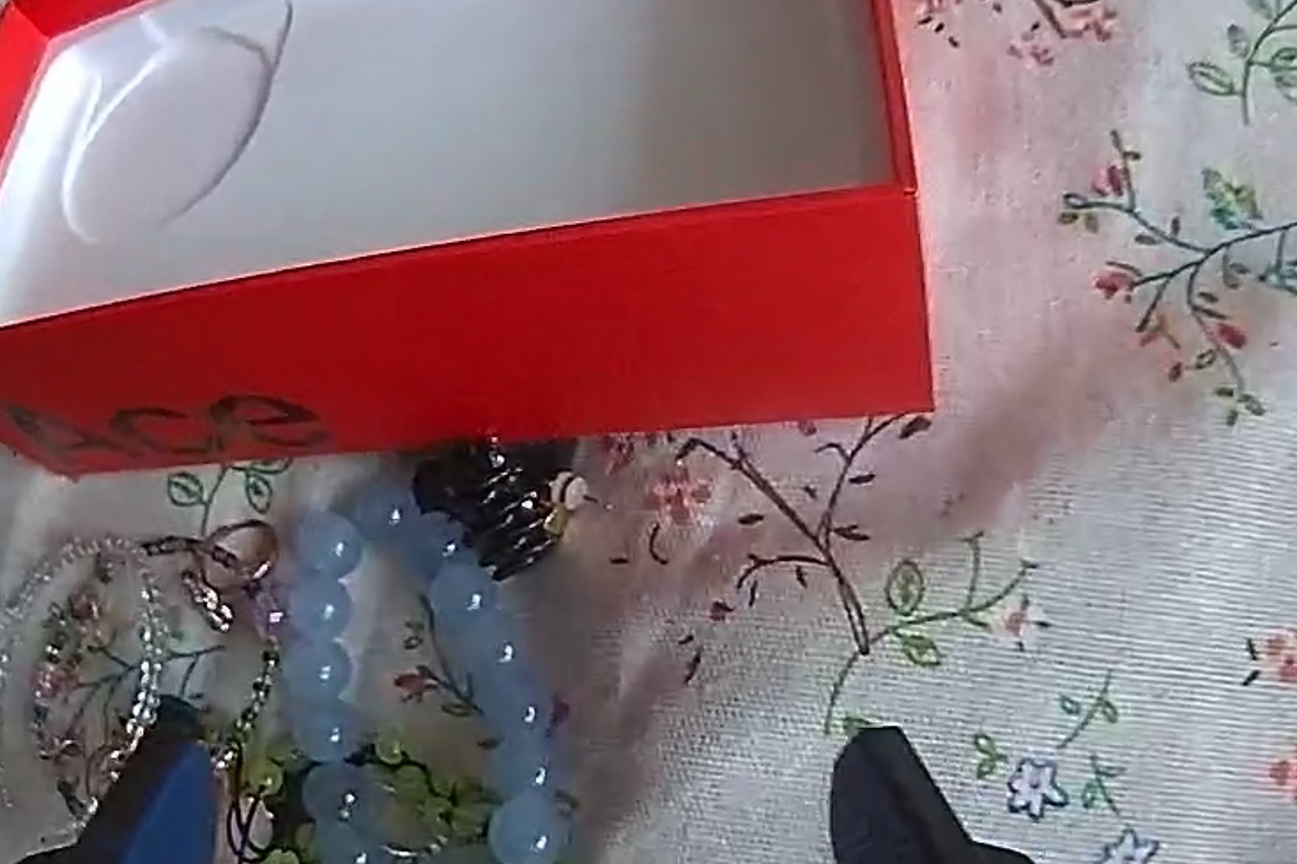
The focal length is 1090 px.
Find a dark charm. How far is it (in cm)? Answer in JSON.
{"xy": [505, 486], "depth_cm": 18.2}
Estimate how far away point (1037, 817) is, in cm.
13.8
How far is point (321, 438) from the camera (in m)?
0.19
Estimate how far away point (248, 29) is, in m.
0.20
